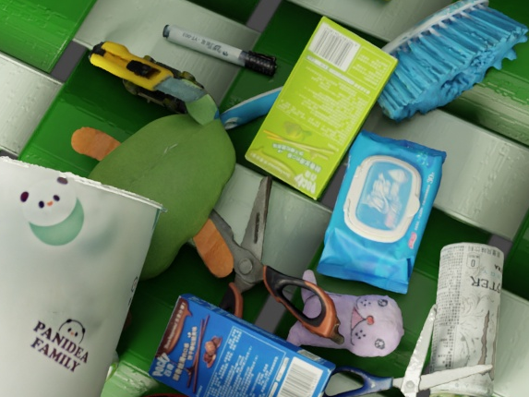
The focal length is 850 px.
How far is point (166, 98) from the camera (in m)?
0.874
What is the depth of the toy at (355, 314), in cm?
80.6
